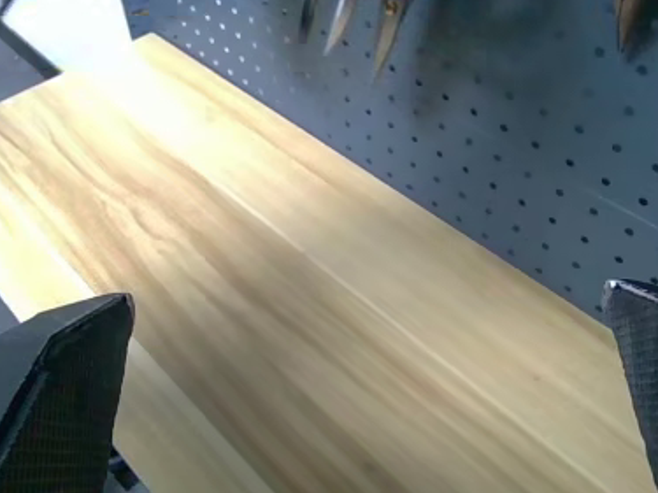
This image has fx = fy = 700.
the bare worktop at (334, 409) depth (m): 0.436
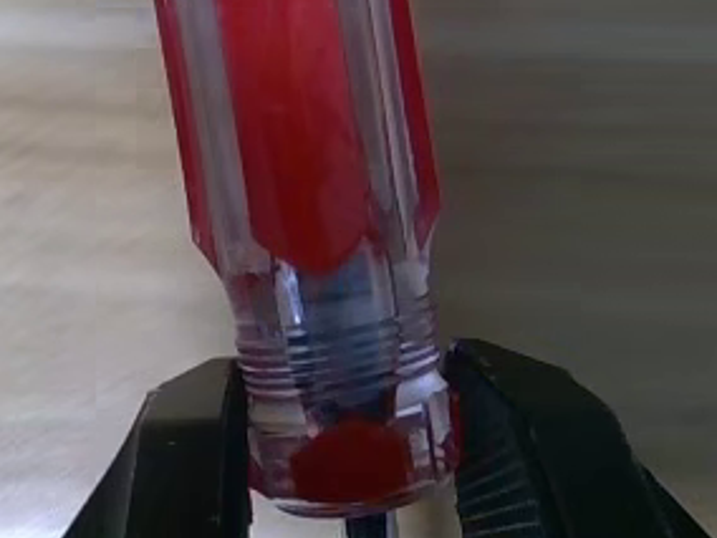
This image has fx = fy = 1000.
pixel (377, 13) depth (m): 0.086
